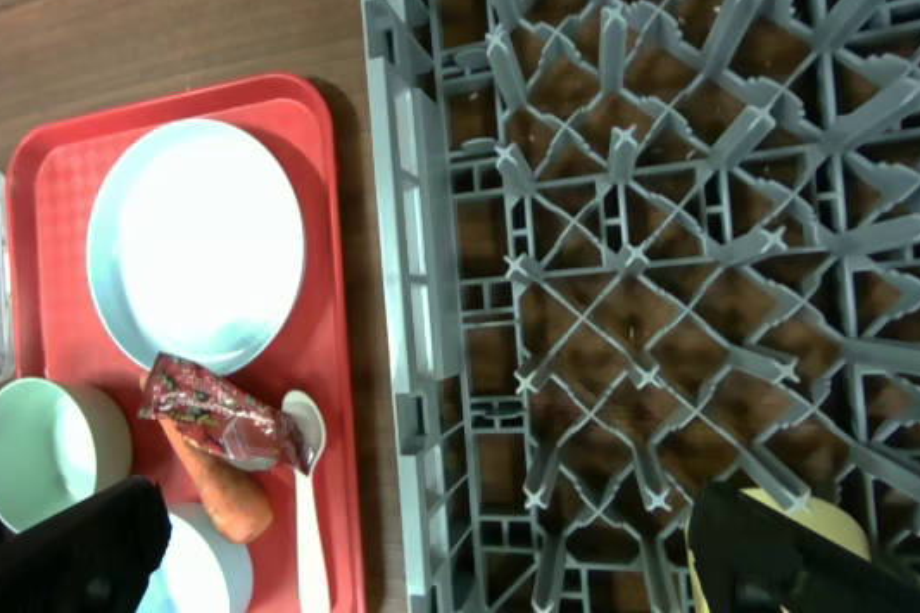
> Would you mind estimating how wide the red wrapper is? Use a full sentence.
To fit around the red wrapper, the fingers should spread 0.04 meters.
> Estimate how far from the lens the red tray is. Use a full sentence.
The image puts the red tray at a depth of 0.40 meters.
> Along its longest axis, how long is the red wrapper? Use a full sentence.
At full length, the red wrapper measures close to 0.12 meters.
> What depth would a depth sensor at the camera report for the red wrapper? Use a full sentence.
The red wrapper sits 0.35 meters from the camera.
